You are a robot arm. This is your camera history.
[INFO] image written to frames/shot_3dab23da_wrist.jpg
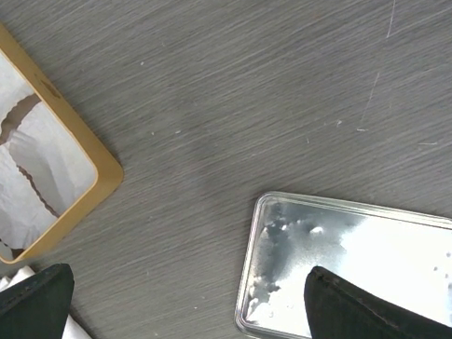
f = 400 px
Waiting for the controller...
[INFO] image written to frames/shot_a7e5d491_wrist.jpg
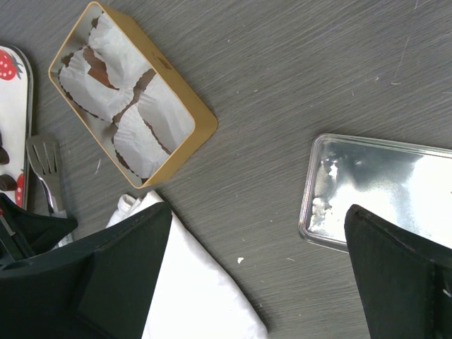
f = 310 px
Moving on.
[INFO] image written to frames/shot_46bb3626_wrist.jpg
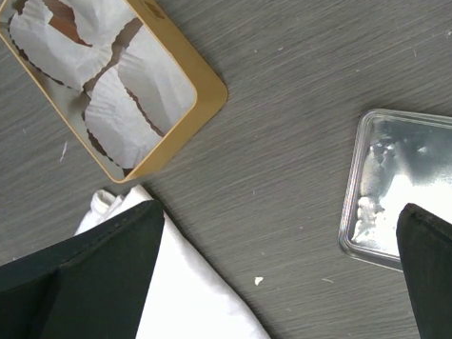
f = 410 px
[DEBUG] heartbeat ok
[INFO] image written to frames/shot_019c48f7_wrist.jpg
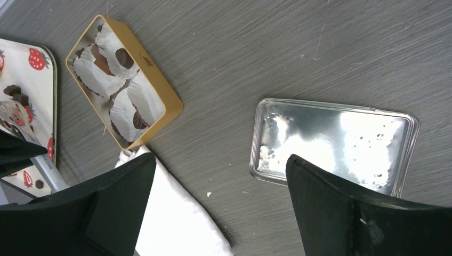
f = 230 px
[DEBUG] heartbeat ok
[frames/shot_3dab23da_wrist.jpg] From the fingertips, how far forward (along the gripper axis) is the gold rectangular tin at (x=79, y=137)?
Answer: Approx. 167 millimeters.
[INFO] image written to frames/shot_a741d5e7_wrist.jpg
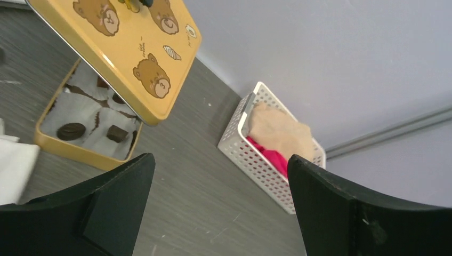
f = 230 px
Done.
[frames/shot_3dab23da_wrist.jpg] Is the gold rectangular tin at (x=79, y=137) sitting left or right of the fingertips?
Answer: My answer: left.
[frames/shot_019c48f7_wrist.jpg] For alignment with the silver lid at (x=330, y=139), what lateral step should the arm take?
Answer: 148 millimeters right, more or less.
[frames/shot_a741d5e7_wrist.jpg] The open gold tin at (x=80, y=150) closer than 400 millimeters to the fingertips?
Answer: yes
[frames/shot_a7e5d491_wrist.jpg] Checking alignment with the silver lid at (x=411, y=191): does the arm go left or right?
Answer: That's right.
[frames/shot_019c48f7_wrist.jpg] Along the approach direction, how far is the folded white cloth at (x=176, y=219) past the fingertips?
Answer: 56 millimeters from the fingertips.
